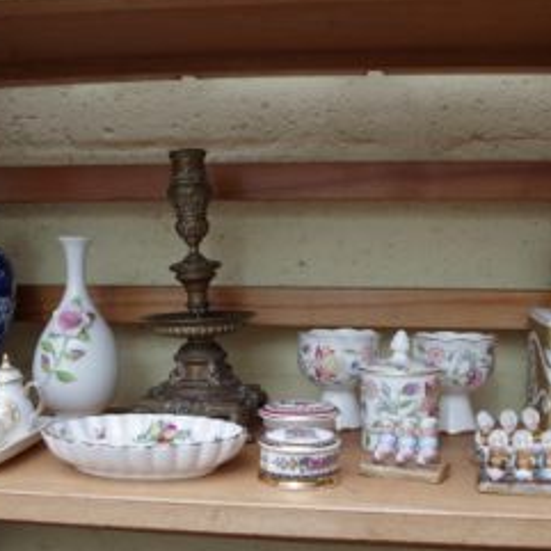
How wide is the white vase with floral design at pixel (76,346), for grasping purposes? I need it in inches.
About 2.9 in.
How wide is the brass candlestick, for grasping purposes? I need it in inches.
About 3.9 in.
Need to know how long the white scalloped bowl at pixel (145,444) is before moving on. I need it in inches.
It comes to about 6.3 in.
Give me a length estimate for the white vase with floral design at pixel (76,346). I need it in inches.
6.7 in end to end.
Please estimate the real-world length of the brass candlestick, taking its longest visible dimension. I need it in inches.
Approximately 10.0 in.
Give the 3D distance separating the white vase with floral design at pixel (76,346) and the brass candlestick at pixel (197,318). I need it in inches.
Estimated: 4.6 in.
